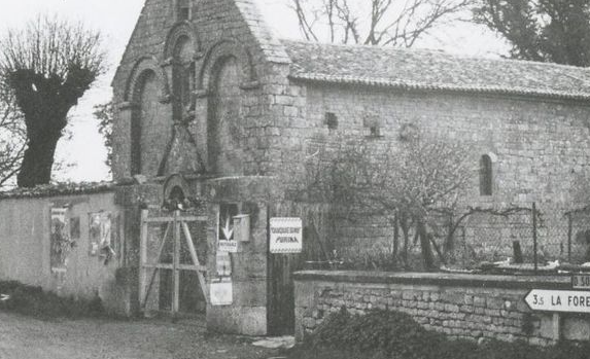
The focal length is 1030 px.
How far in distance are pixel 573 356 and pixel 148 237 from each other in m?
13.5

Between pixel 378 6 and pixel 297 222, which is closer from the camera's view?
pixel 297 222

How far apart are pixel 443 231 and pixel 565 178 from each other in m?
4.19

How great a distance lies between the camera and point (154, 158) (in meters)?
24.9

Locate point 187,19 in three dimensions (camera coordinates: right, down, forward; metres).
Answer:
(-2.39, -3.60, 23.22)

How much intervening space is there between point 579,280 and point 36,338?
11.3 m

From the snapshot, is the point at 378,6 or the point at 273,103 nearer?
the point at 273,103

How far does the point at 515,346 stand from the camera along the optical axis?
13265 mm

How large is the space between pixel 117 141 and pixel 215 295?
287 inches

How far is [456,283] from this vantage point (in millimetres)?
14335

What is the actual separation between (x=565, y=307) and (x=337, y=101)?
31.5 feet

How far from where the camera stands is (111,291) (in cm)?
2445

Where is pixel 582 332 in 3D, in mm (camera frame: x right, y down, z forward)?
(3541, 1902, 12568)

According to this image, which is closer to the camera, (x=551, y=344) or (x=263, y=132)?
(x=551, y=344)

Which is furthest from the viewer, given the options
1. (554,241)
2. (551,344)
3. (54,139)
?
(54,139)

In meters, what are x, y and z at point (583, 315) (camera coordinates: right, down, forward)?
(3.54, 1.68, 12.51)

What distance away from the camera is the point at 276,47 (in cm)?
2055

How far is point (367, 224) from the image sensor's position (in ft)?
69.5

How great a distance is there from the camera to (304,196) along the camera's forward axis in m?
20.4

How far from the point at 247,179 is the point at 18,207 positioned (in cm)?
1261

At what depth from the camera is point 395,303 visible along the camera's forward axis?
15528mm

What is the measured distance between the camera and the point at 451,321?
1443cm

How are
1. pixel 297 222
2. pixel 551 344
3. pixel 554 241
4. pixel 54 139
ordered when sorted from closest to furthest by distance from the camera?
pixel 551 344, pixel 297 222, pixel 554 241, pixel 54 139
